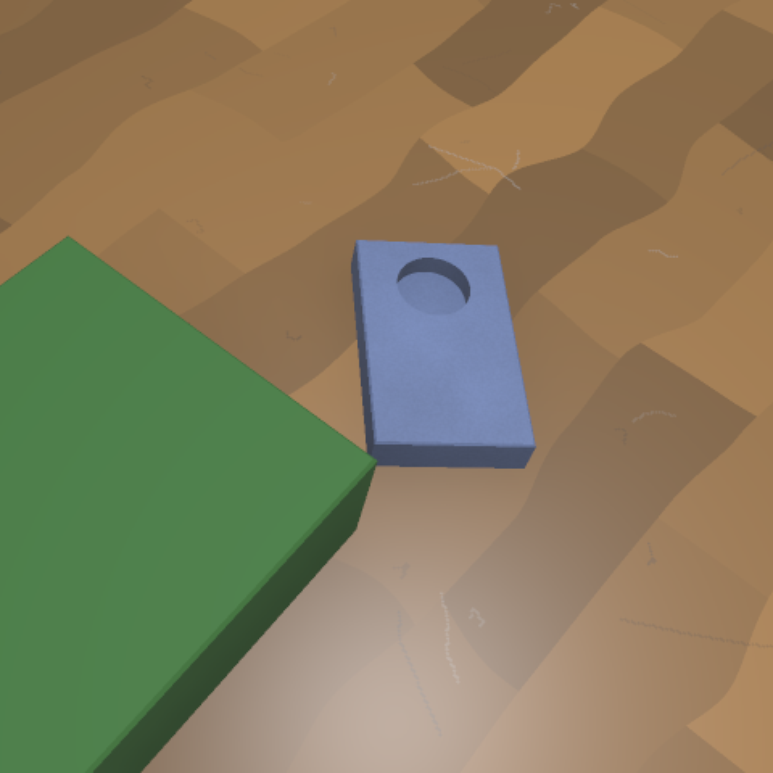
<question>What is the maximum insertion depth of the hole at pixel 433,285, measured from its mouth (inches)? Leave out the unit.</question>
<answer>0.2</answer>
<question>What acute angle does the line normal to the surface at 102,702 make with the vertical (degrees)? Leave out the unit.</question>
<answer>0</answer>
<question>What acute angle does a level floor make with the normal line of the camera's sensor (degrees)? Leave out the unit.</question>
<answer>54</answer>
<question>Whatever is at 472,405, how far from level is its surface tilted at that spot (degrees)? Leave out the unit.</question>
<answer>0</answer>
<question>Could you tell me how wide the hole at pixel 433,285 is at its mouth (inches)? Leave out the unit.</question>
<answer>0.8</answer>
